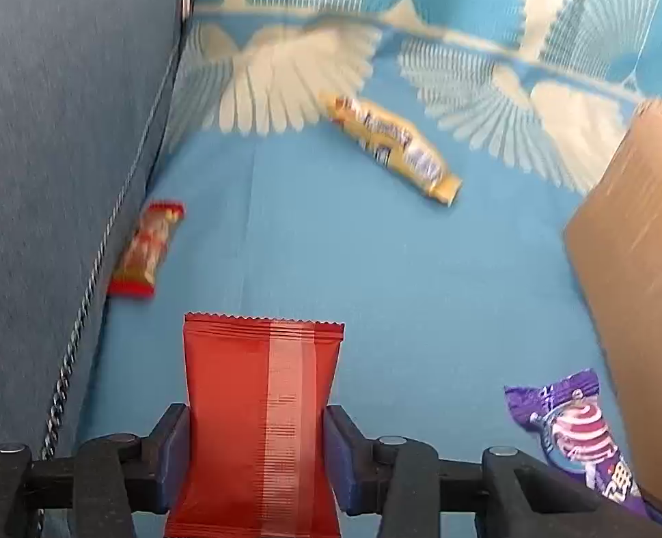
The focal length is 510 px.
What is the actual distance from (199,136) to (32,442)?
0.794ft

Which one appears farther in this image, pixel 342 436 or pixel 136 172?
pixel 136 172

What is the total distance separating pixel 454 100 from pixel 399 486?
0.41 metres

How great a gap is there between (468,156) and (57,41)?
0.31m

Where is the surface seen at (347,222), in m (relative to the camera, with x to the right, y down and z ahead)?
(0.010, -0.029, 0.318)

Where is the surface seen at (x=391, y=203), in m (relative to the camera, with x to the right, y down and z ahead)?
(0.041, -0.043, 0.336)

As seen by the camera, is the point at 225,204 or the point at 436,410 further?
the point at 225,204

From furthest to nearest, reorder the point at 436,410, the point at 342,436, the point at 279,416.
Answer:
the point at 436,410, the point at 279,416, the point at 342,436

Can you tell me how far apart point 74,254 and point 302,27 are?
295 mm

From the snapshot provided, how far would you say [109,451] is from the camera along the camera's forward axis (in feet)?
0.29

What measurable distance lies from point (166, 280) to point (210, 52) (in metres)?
0.24

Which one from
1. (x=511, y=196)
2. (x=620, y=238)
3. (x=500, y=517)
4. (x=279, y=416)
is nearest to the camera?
(x=500, y=517)

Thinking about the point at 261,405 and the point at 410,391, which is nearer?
the point at 261,405

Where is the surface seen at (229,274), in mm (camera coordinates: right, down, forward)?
(-56, 3, 279)

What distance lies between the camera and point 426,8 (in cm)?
41.0

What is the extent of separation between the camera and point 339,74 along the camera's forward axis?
39.1 centimetres

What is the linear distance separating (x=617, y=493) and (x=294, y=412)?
10.9 cm

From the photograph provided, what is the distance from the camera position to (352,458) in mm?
102

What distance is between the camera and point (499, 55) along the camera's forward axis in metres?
0.45

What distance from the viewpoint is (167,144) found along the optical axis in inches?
13.78

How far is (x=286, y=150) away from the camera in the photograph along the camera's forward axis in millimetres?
351

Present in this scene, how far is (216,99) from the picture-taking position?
1.170ft

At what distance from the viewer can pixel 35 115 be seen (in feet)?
0.52
